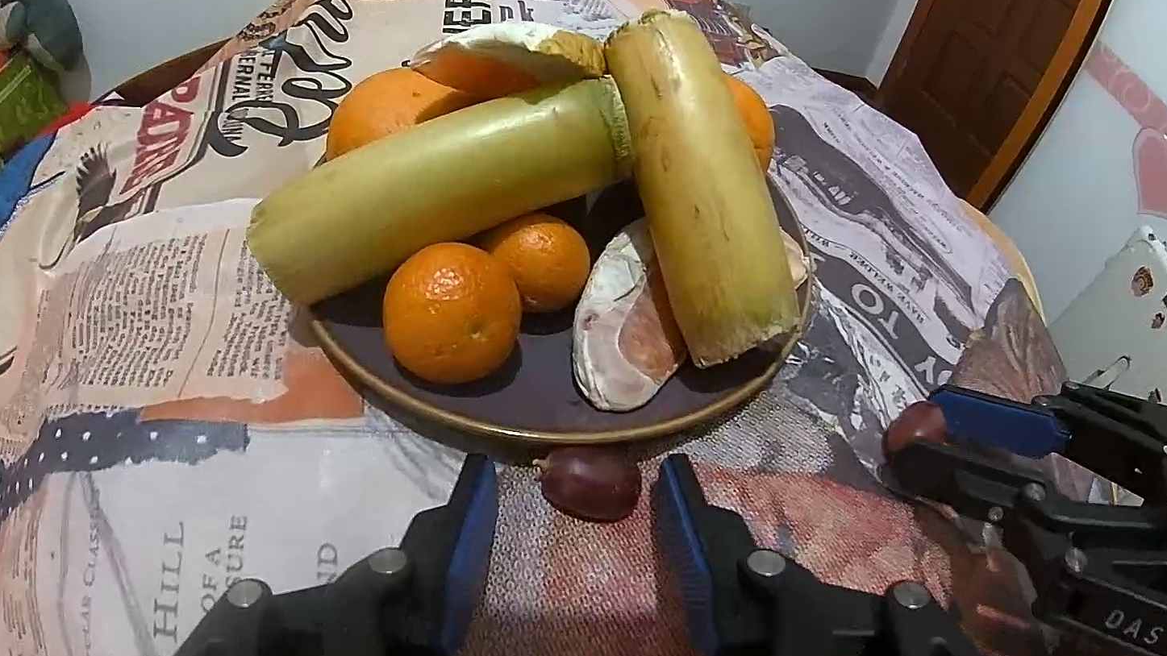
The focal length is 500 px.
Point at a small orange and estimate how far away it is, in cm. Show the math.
Pixel: (451, 305)
Endpoints: (451, 242), (451, 383)
Size in pixels = 383 - 242 = 141 px
Real size: about 3.5 cm
Distance = focal length * real size / size in pixels = 500 * 3.5 / 141 = 12.4 cm
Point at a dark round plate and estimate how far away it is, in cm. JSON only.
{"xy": [531, 400], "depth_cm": 13.2}
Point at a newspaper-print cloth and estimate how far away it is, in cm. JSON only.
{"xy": [164, 458], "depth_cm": 10.2}
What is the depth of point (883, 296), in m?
0.181
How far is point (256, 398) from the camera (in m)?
0.123
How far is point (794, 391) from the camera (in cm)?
15.0
